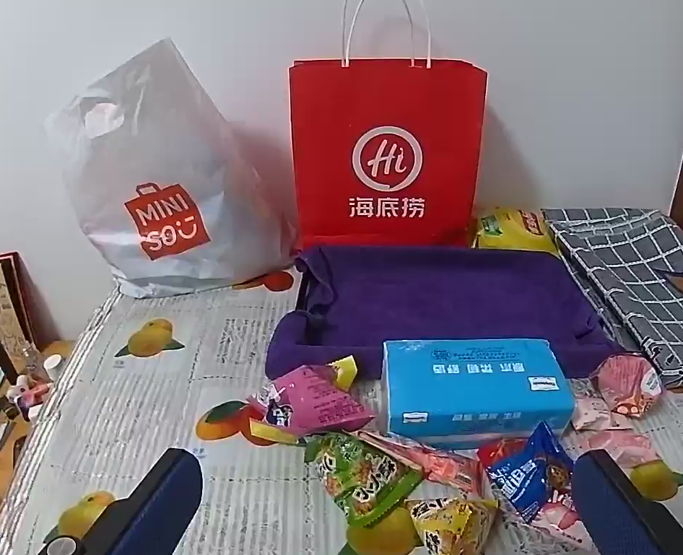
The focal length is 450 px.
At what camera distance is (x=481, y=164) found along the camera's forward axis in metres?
0.651

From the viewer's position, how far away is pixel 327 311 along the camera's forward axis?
0.512 meters

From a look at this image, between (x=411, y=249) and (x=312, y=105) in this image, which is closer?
(x=312, y=105)

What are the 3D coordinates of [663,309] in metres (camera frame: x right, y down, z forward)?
(0.412, 0.031, 0.463)

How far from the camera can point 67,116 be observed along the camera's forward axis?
0.410m

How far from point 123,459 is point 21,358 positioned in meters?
0.552

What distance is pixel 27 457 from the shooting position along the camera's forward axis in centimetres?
33.2

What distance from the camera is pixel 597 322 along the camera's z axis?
0.426 metres

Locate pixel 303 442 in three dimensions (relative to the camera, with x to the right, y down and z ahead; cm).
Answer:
(-3.4, 13.9, 35.7)

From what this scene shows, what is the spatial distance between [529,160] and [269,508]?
2.007 ft

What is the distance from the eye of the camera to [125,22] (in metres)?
0.517

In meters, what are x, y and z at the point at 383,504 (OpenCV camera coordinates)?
(0.028, 0.165, 0.293)

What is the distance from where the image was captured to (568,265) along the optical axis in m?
0.543

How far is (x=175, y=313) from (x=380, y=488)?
1.140 ft

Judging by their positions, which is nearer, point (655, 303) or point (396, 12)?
point (655, 303)

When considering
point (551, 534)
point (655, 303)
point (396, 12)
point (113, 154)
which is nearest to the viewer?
point (551, 534)

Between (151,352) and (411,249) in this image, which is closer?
(151,352)

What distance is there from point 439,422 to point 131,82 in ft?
1.395

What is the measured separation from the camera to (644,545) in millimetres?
58

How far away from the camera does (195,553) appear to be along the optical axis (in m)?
0.267

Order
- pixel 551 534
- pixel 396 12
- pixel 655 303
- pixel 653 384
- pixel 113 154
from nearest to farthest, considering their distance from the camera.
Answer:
pixel 551 534, pixel 653 384, pixel 113 154, pixel 655 303, pixel 396 12

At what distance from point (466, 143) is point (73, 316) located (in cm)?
76.7

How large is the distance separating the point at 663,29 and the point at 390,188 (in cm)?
56.2
